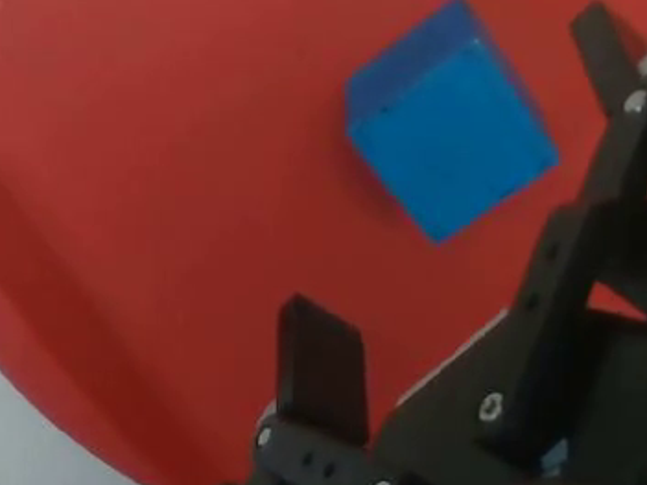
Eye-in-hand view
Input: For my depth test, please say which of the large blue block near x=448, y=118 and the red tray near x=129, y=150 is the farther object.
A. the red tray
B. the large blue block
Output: A
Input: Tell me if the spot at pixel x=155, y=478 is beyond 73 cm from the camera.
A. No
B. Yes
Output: A
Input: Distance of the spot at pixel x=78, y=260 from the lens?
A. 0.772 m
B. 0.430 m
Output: B
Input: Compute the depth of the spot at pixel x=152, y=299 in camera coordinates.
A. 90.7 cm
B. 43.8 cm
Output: B
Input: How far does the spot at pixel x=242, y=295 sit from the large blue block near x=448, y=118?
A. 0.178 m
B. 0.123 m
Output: B
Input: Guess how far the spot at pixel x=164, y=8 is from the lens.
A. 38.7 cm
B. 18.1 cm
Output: A
